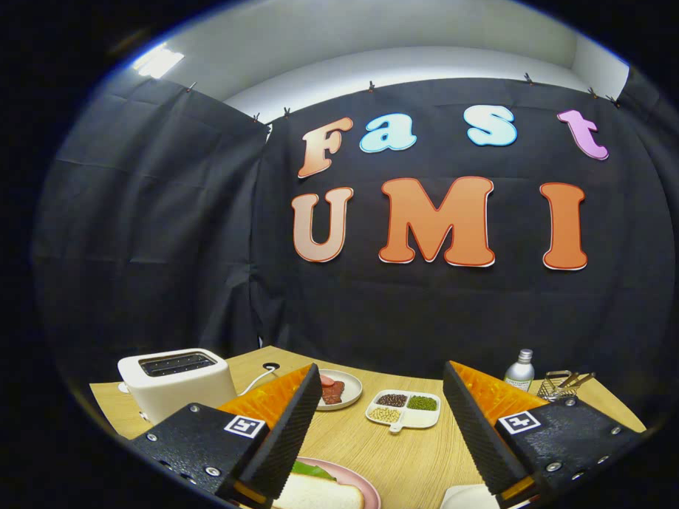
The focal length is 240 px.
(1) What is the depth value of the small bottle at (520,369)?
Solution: Approx. 0.308 m
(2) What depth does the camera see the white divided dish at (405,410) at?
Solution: Approx. 0.406 m
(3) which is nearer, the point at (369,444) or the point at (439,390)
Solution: The point at (369,444)
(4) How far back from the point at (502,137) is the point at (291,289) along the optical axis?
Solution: Approx. 0.463 m
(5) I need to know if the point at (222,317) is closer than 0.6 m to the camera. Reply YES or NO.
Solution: NO
